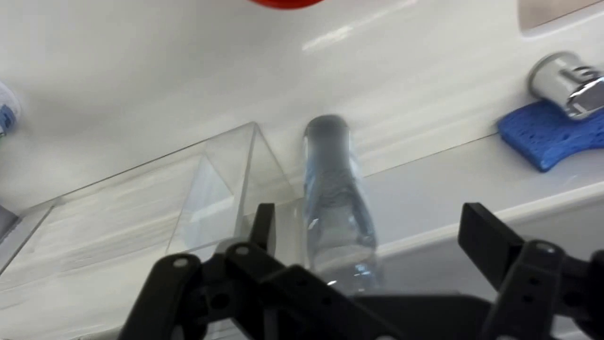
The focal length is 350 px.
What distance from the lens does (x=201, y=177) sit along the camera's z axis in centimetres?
32.6

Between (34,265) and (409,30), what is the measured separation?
40.7cm

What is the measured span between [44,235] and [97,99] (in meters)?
0.159

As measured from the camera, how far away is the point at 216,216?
261 mm

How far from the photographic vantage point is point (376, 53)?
0.309 metres

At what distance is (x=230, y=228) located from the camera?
239 mm

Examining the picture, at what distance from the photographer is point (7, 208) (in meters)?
0.417

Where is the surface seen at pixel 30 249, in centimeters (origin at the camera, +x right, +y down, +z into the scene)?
(-27.9, 8.0, 35.5)

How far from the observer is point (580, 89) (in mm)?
284

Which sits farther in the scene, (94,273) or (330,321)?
(94,273)

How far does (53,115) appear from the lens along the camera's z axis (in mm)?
342

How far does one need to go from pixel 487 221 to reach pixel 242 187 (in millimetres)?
180

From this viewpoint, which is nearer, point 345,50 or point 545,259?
point 545,259

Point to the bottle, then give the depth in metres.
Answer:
(328, 150), 0.318 metres

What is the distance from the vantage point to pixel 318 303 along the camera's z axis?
84 mm

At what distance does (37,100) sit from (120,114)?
0.076 metres

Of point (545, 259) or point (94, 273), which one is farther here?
point (94, 273)

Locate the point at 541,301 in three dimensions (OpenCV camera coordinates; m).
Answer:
(0.058, 0.031, 0.084)
